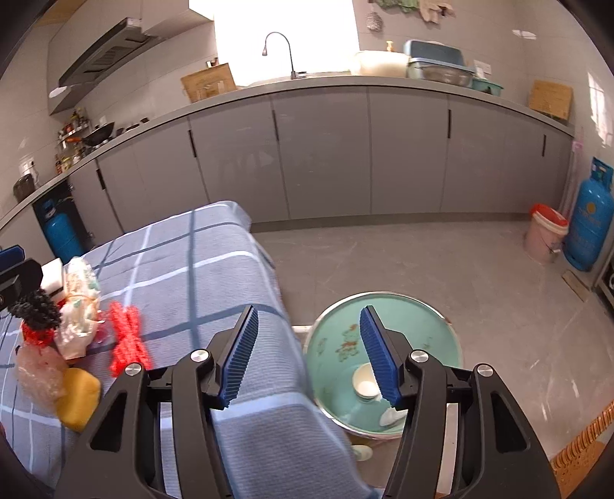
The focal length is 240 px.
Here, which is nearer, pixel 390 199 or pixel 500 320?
pixel 500 320

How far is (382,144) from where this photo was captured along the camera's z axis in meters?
0.976

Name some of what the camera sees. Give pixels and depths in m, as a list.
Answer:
- green basin (422,323): 0.332 m

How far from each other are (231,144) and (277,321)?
3.355 ft

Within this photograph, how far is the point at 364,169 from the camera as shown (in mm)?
1057

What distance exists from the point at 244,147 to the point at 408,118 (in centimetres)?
77.6

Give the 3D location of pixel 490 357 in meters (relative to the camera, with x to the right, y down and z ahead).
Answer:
(0.615, 0.355, 0.559)

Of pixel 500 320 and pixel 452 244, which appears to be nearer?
pixel 500 320

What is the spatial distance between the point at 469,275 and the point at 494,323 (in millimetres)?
269

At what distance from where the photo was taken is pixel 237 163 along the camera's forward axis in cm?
106.3

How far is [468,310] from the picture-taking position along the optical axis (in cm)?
73.7

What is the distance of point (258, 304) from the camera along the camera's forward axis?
0.786ft

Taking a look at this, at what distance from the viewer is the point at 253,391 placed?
0.506ft

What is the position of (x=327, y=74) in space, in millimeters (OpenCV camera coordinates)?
(124, -1142, 1203)

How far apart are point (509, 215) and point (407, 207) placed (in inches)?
31.31

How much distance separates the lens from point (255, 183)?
44.30 inches

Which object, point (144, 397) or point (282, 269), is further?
point (282, 269)

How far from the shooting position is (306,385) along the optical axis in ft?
0.628
